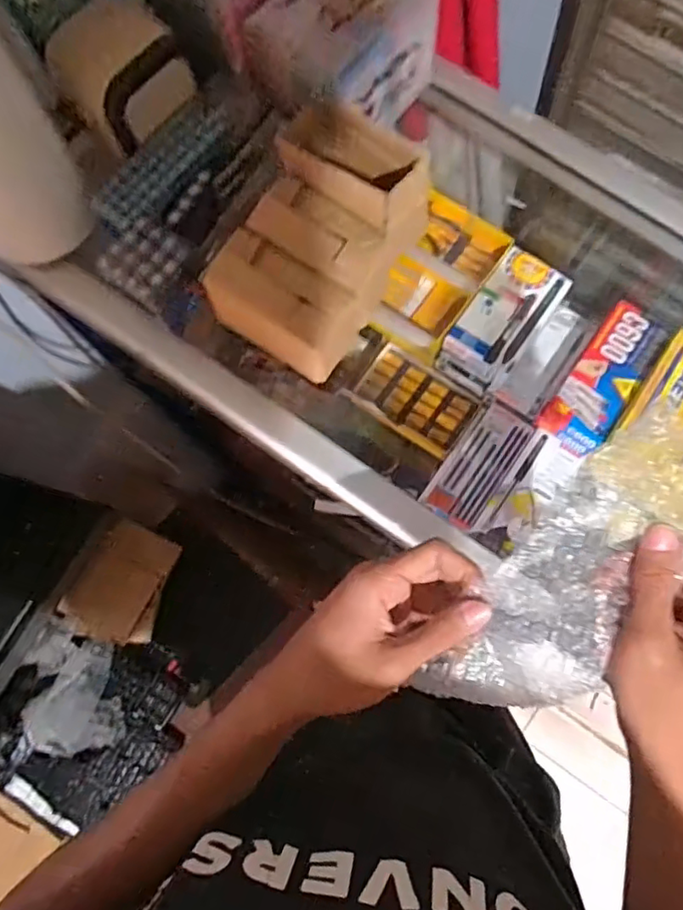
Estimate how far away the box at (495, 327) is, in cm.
66.8
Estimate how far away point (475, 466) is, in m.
0.653
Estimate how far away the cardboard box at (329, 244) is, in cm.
44.1
